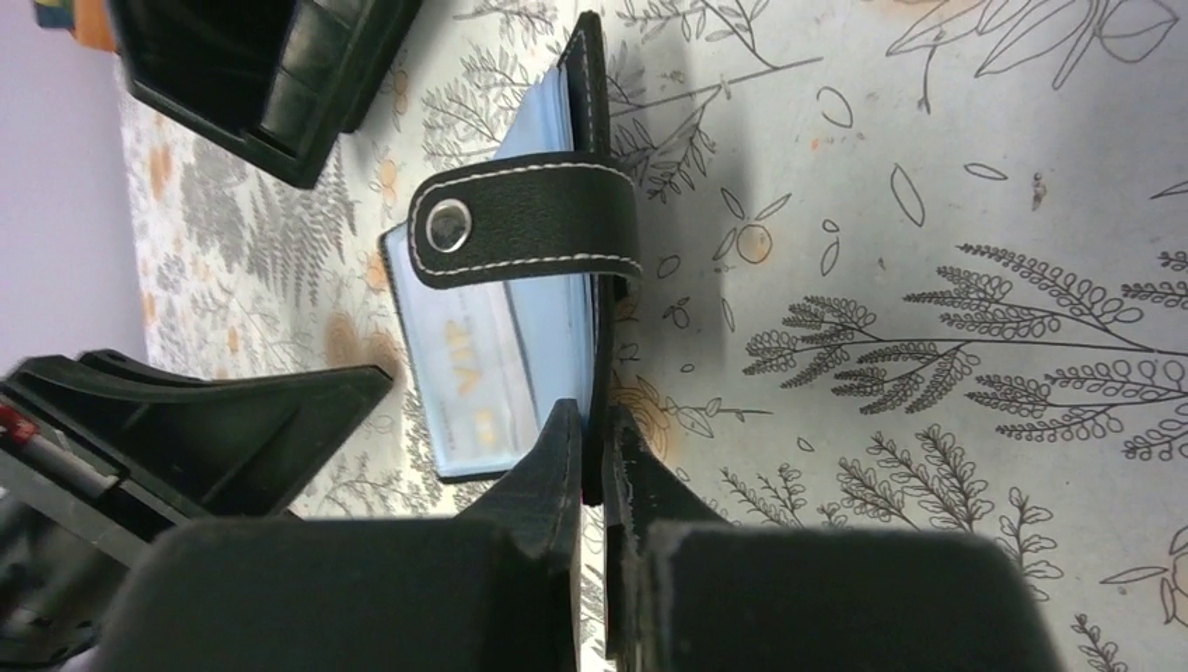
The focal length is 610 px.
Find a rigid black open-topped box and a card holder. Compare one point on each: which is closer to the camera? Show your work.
Rigid black open-topped box: pixel (220, 63), depth ≈ 24.0 cm
Card holder: pixel (517, 217), depth ≈ 10.5 cm
Compare the depths: 10.5 < 24.0
Answer: card holder
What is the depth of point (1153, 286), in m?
0.10
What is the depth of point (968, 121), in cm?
11.1
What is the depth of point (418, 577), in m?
0.03
